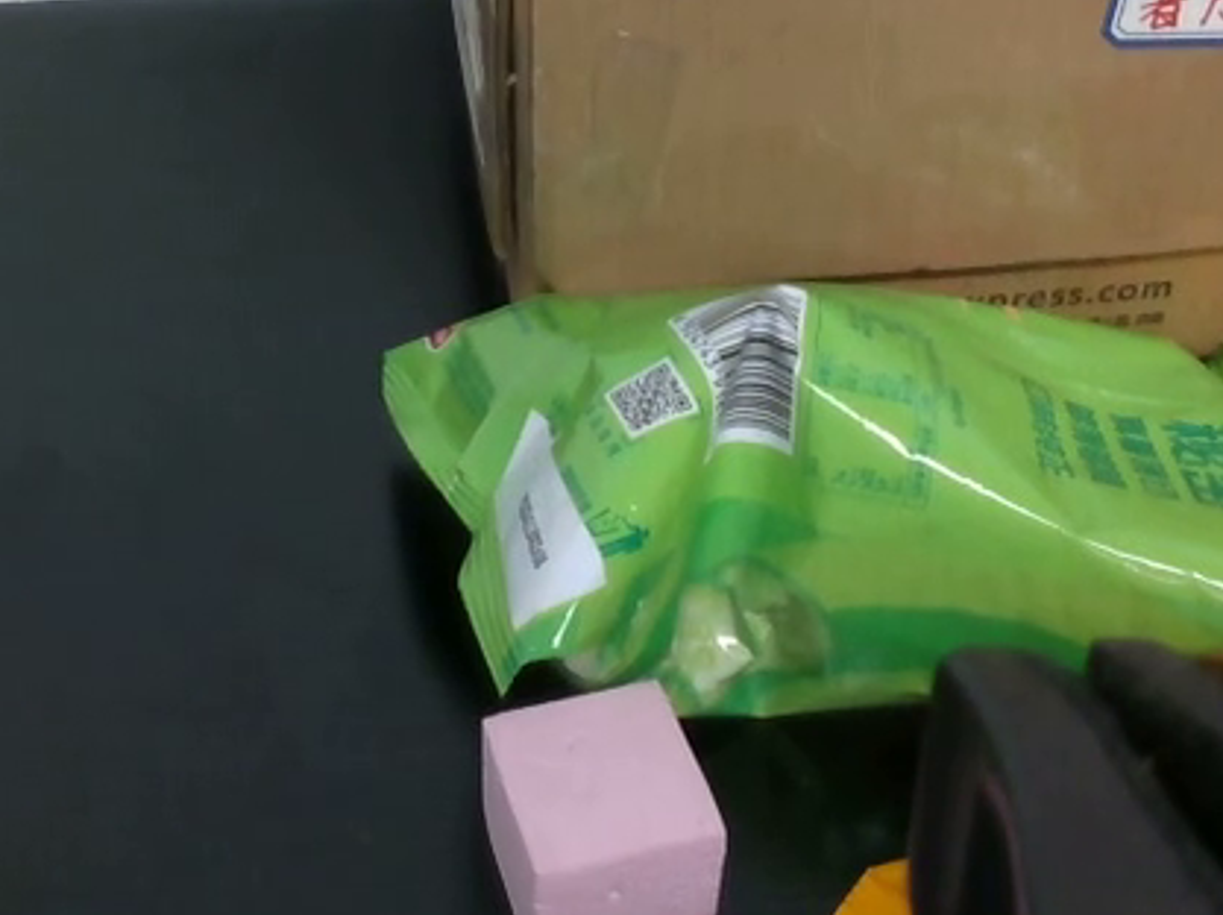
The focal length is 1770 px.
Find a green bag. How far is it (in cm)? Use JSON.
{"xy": [761, 500], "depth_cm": 31.0}
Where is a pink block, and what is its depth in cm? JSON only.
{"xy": [602, 822], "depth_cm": 29.0}
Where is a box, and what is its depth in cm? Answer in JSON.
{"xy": [799, 21], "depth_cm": 35.7}
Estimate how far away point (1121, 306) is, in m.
0.416
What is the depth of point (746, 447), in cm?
31.4
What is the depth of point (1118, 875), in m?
0.083
